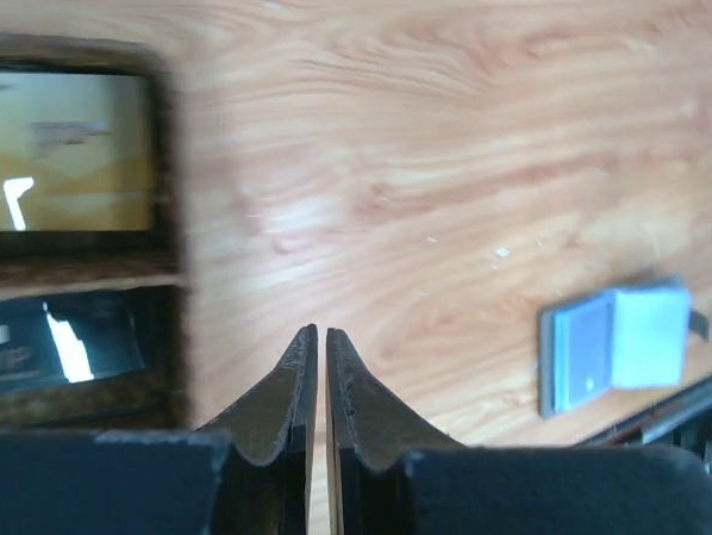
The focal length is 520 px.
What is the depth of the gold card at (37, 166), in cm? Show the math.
Physical size ≈ 7.0 cm
Opposite edges: (37, 73), (37, 229)
Apparent size = 229 − 73 = 156 px
Distance from the camera = focal length × physical size ÷ apparent size = 520 × 7.0 ÷ 156 = 23.3 cm
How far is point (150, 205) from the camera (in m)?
0.260
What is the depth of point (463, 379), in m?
0.413
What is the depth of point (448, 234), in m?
0.376
